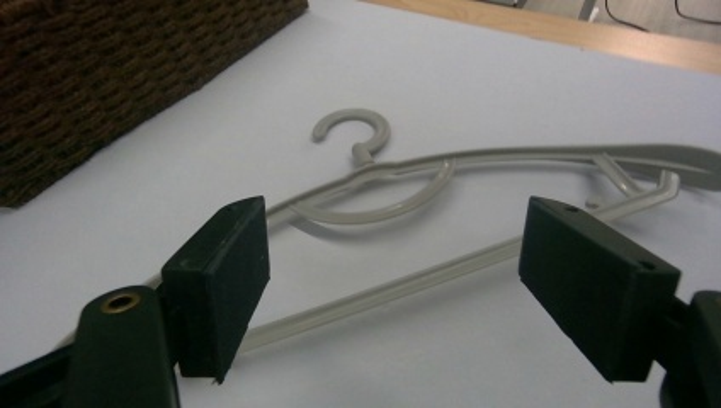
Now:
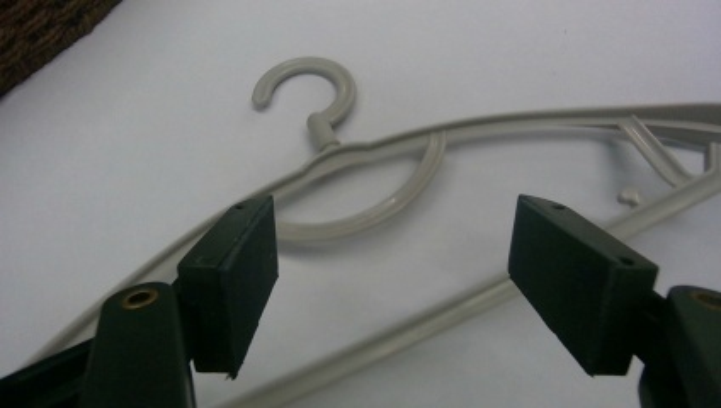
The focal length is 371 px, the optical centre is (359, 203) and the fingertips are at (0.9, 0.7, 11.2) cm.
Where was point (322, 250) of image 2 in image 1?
[354, 238]
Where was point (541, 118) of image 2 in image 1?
[530, 153]
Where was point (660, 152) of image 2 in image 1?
[623, 177]
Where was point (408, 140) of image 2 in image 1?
[427, 163]
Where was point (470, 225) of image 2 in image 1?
[470, 226]
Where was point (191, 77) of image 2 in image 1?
[268, 119]
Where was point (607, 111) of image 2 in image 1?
[584, 149]
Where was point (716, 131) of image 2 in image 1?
[668, 166]
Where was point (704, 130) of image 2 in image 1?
[659, 164]
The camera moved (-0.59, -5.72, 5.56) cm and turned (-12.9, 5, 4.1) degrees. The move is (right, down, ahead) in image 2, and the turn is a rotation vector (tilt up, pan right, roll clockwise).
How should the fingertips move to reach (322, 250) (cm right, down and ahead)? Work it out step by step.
Match in image 1: (354, 238)
Lens distortion: small
With the camera's turn undone = (354, 238) rotated by (12.9, -5, -4.1) degrees = (321, 156)
Disparity in y = 156 − 250 = -94 px
Pixels from centre = 156 − 203 = -47 px
Depth = (focal length × move down − pixels from centre × move ahead) ÷ disparity = (371 × (-5.72) − (-47) × 5.56) ÷ (-94) = (-2122.12 − (-261.32)) ÷ (-94) = -1860.8 ÷ (-94) = 19.8 cm
Right of the camera = (x − centre x) × depth ÷ focal length = (322 − 359) × 19.8 ÷ 371 = -2.0 cm
Down from the camera = (y − centre y) × depth ÷ focal length = (250 − 203) × 19.8 ÷ 371 = 2.5 cm
Offset = (right, down, depth) − fingertips = (-2.0, 2.5, 19.8) − (0.9, 0.7, 11.2) = (-2.9, 1.8, 8.6) cm
Would the fingertips close on that exact spot? no
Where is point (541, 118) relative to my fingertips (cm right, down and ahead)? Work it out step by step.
Match in image 1: (530, 153)
Lens distortion: small
With the camera's turn undone = (530, 153) rotated by (12.9, -5, -4.1) degrees = (494, 56)
Disparity in y = 56 − 118 = -62 px
Pixels from centre = 56 − 203 = -147 px
Depth = (focal length × move down − pixels from centre × move ahead) ÷ disparity = (371 × (-5.72) − (-147) × 5.56) ÷ (-62) = (-2122.12 − (-817.32)) ÷ (-62) = -1304.8 ÷ (-62) = 21.0 cm
Right of the camera = (x − centre x) × depth ÷ focal length = (541 − 359) × 21.0 ÷ 371 = 10.3 cm
Down from the camera = (y − centre y) × depth ÷ focal length = (118 − 203) × 21.0 ÷ 371 = -4.8 cm
Offset = (right, down, depth) − fingertips = (10.3, -4.8, 21.0) − (0.9, 0.7, 11.2) = (9.4, -5.5, 9.8) cm
Would the fingertips close on that exact spot? no
